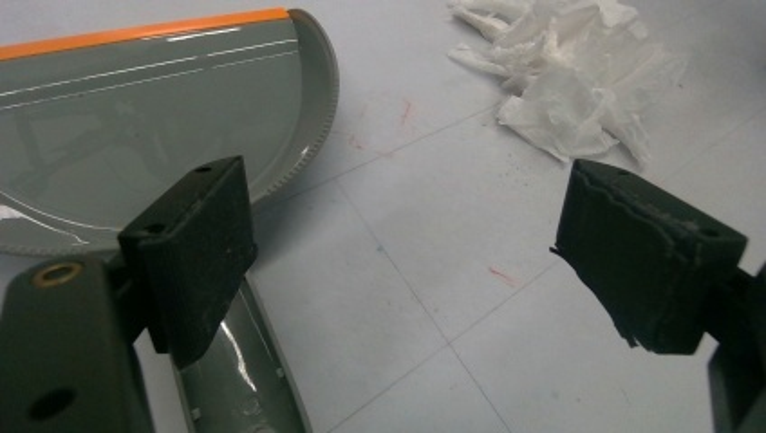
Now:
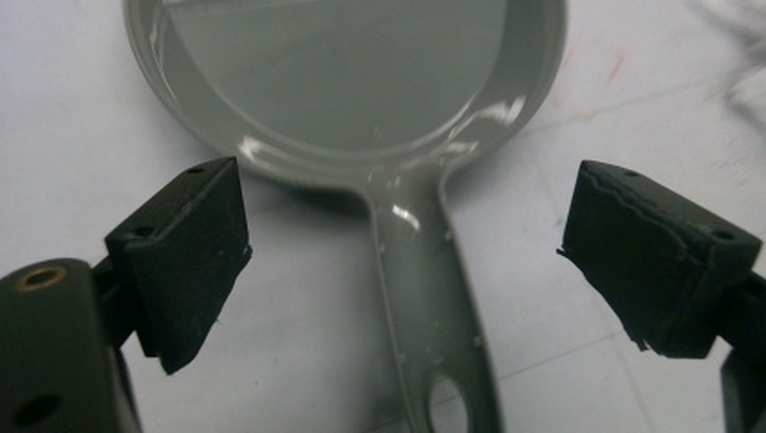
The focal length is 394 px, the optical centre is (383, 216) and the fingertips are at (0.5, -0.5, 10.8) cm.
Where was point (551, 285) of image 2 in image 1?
[383, 310]
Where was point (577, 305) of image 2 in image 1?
[411, 322]
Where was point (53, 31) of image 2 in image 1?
out of view
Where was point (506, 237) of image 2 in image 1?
[331, 273]
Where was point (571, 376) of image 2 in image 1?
[418, 395]
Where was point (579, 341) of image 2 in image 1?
[419, 357]
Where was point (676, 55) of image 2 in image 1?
[451, 96]
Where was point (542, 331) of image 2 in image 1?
[381, 356]
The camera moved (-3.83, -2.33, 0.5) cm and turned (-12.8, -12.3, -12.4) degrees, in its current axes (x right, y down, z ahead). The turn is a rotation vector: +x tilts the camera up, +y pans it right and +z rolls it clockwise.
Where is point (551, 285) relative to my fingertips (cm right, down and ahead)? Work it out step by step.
Same point in image 1: (383, 310)
Lens distortion: small
Without the rotation = (383, 310) rotated by (12.8, 12.3, 12.4) degrees = (457, 228)
Parallax in x = 457 - 551 = -94 px
Pixels from centre = 457 - 383 = 74 px
Depth = (focal length × move right - pixels from centre × move ahead) / parallax = (394 × (-3.83) - 74 × 0.5) / (-94) = (-1509.02 - 37) / (-94) = -1546.02 / (-94) = 16.4 cm
Right of the camera = (x - centre x) × depth / focal length = (551 - 383) × 16.4 / 394 = 7.0 cm
Down from the camera = (y - centre y) × depth / focal length = (285 - 216) × 16.4 / 394 = 2.9 cm
Offset = (right, down, depth) - fingertips = (7.0, 2.9, 16.4) - (0.5, -0.5, 10.8) = (6.5, 3.4, 5.6) cm
Between the fingers? no
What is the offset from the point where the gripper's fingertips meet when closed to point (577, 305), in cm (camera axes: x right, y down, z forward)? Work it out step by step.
Same point in image 1: (411, 322)
Lens distortion: small
Without the rotation = (411, 322) rotated by (12.8, 12.3, 12.4) degrees = (481, 246)
Parallax in x = 481 - 577 = -96 px
Pixels from centre = 481 - 383 = 98 px
Depth = (focal length × move right - pixels from centre × move ahead) / parallax = (394 × (-3.83) - 98 × 0.5) / (-96) = (-1509.02 - 49) / (-96) = -1558.02 / (-96) = 16.2 cm
Right of the camera = (x - centre x) × depth / focal length = (577 - 383) × 16.2 / 394 = 8.0 cm
Down from the camera = (y - centre y) × depth / focal length = (305 - 216) × 16.2 / 394 = 3.7 cm
Offset = (right, down, depth) - fingertips = (8.0, 3.7, 16.2) - (0.5, -0.5, 10.8) = (7.5, 4.2, 5.4) cm
Between the fingers? no
